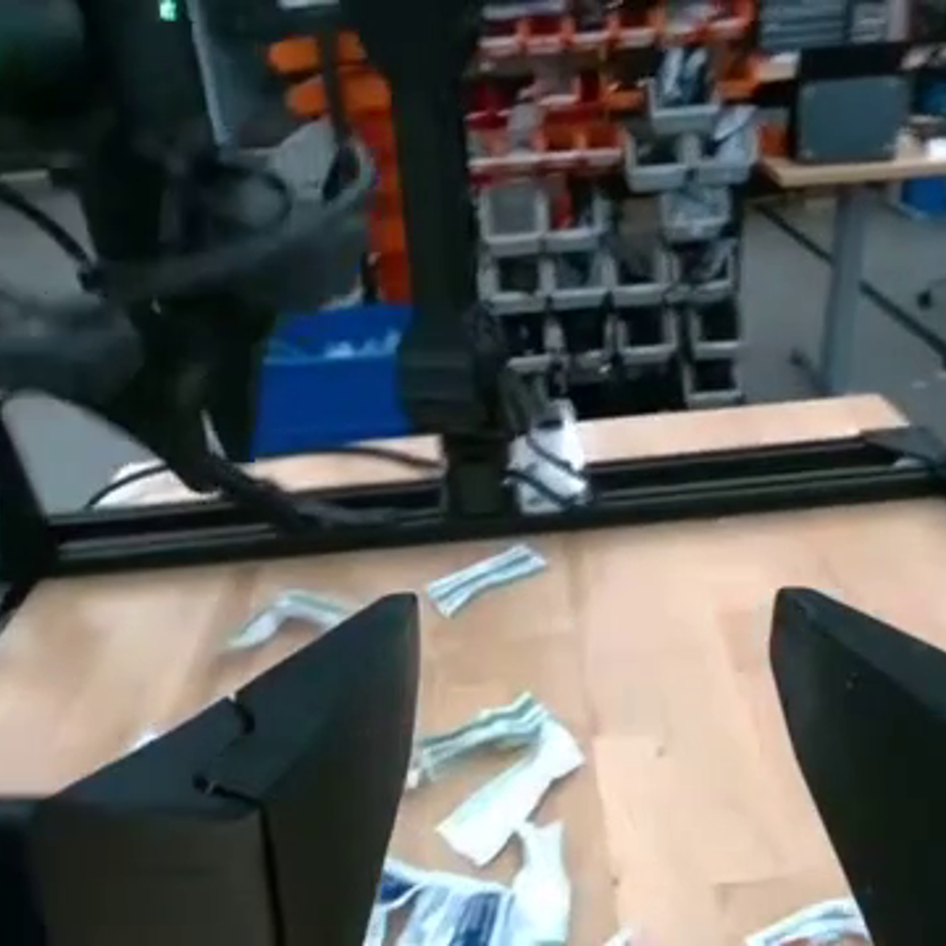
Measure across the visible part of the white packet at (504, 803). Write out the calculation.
Physical size ≈ 9.1 cm
Edge pixels: (457, 851), (572, 736)
Size in the image = √((572 − 457)² + (851 − 736)²) = 163 px
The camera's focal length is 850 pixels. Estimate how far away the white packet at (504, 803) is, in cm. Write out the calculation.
Depth = focal length × physical size / size in the image = 850 × 9.1 / 163 = 47.5 cm
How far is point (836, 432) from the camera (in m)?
0.751
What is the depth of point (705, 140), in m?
2.031
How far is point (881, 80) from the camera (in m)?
1.979
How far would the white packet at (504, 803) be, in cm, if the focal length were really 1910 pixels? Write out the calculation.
Depth = focal length × physical size / size in the image = 1910 × 9.1 / 163 = 106.6 cm
